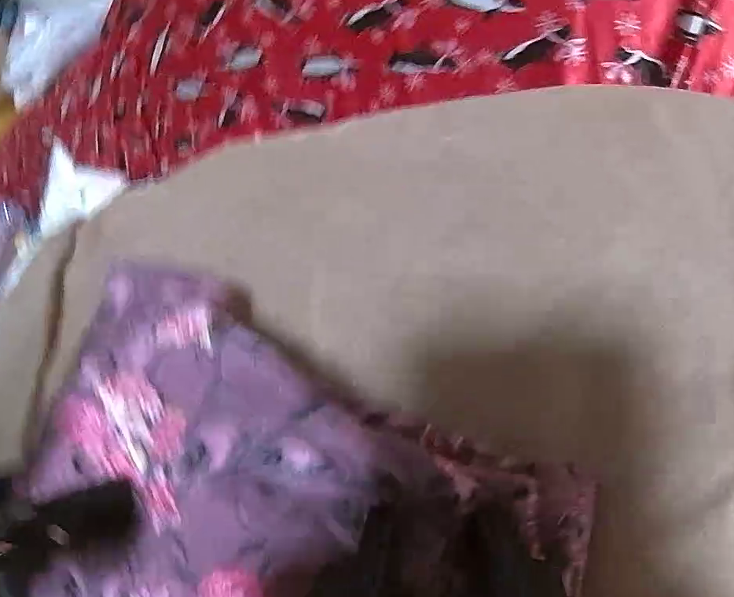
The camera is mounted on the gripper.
| camera range to the point at (551, 355) (millimeters) | 141 |
| lens-to-point at (155, 311) distance (millimeters) | 182 |
| true distance the point at (359, 55) to the point at (320, 213) (millimeters) | 205 |
| Euclidean distance the point at (96, 576) to the point at (226, 430) (millimeters) | 76 |
| depth difference (the point at (320, 213) farther than the point at (615, 402)) (millimeters) | 115 |
| the point at (359, 55) or the point at (226, 430) farther away | point at (359, 55) |
| depth of the point at (96, 576) (millimeters) | 130 |
